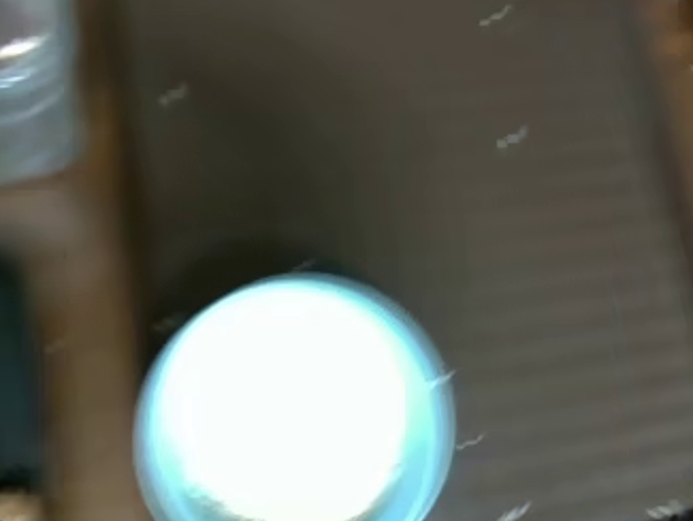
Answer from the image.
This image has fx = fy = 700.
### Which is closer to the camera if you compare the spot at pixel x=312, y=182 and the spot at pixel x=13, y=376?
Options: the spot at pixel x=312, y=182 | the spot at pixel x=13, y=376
the spot at pixel x=13, y=376

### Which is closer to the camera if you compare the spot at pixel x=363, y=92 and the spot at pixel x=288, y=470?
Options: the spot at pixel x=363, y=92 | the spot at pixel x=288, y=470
the spot at pixel x=288, y=470

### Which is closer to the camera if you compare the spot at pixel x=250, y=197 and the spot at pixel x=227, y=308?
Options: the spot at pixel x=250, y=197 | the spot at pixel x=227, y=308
the spot at pixel x=227, y=308

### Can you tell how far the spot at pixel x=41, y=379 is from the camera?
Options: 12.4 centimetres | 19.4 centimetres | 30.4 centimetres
30.4 centimetres

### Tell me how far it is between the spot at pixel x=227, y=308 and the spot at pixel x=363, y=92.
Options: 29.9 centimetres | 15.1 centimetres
15.1 centimetres

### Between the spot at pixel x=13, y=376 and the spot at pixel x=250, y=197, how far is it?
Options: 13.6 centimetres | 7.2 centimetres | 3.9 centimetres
13.6 centimetres

